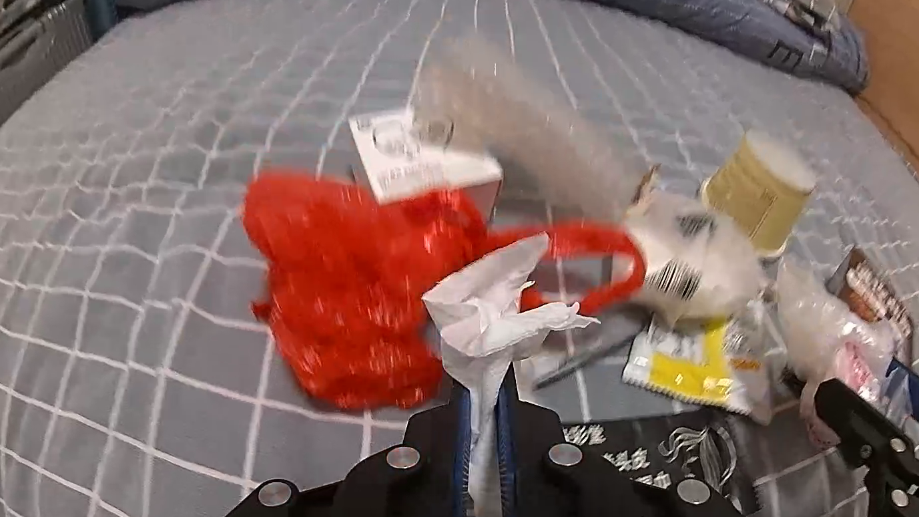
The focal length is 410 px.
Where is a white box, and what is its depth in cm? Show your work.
Location: (397, 163)
Endpoints: (355, 149), (502, 172)
Apparent size = √((502 − 355)² + (172 − 149)²) = 149 px
Physical size ≈ 8.0 cm
Distance from the camera = focal length × physical size / apparent size = 410 × 8.0 / 149 = 22.0 cm
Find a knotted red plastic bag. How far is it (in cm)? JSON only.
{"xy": [352, 263], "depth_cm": 14.3}
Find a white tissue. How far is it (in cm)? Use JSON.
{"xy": [471, 305], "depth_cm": 12.0}
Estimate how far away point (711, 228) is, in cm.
20.4
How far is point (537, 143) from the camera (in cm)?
21.0
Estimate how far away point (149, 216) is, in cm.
20.5
